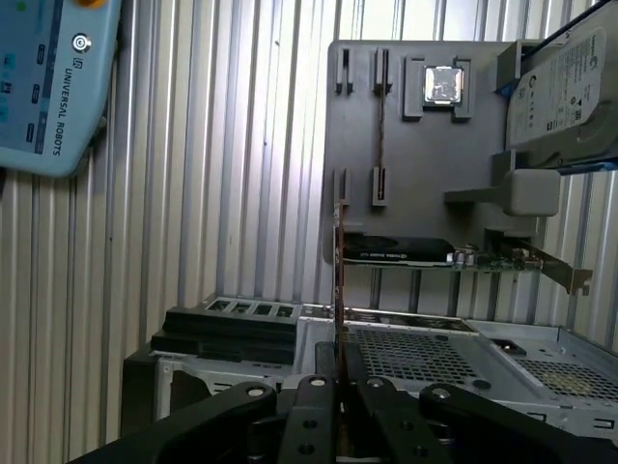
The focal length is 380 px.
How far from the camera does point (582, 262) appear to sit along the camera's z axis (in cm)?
37.2

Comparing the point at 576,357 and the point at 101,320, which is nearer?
the point at 576,357

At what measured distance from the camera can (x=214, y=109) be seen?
1.232 feet

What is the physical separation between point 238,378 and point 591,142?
0.268m

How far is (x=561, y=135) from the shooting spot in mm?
276

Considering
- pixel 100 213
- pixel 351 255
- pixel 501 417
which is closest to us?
pixel 501 417

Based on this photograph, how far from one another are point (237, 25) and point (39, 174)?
0.237m

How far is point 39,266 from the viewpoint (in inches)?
15.65

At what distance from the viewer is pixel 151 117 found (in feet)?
1.246

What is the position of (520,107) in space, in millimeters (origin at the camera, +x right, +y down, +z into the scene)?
(184, -111, 329)

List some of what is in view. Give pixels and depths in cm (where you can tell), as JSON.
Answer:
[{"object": "metal bracket", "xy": [557, 270], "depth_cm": 27.0}, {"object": "ram", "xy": [338, 279]}, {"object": "pale blue teach pendant", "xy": [47, 77], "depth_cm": 34.9}, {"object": "silver processor", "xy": [442, 85], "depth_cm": 34.7}, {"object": "tray", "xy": [414, 163], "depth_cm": 36.5}]

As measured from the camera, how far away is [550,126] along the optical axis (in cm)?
28.9

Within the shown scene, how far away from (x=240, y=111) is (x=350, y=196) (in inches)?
5.35

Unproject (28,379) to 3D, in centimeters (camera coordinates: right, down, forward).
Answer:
(-30.4, 15.5, 40.8)

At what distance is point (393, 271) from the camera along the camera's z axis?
1.248 feet

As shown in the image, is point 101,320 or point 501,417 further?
point 101,320

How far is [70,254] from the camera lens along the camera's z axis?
1.301 ft

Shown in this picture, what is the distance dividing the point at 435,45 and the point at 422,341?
0.270 m
